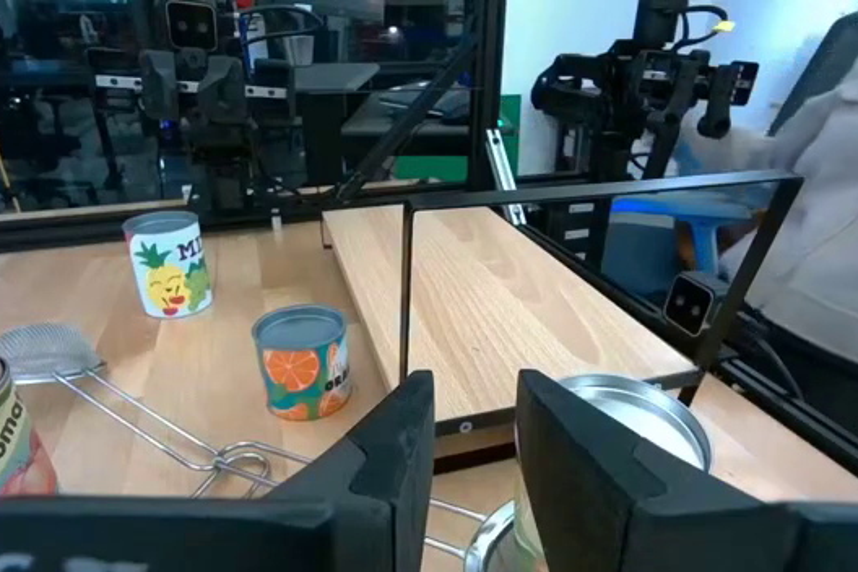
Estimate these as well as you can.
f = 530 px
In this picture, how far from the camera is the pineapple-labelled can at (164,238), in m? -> 0.460 m
